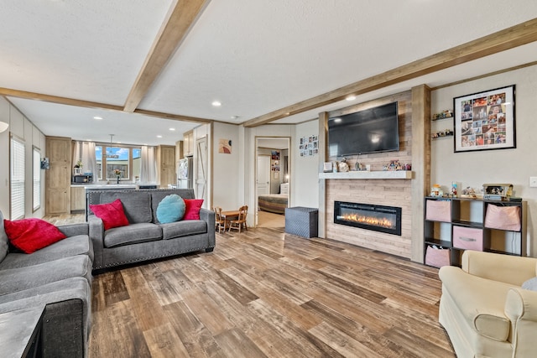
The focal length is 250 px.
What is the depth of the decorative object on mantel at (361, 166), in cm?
427.3
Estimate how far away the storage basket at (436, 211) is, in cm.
325.6
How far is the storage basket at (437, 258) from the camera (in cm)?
324.6
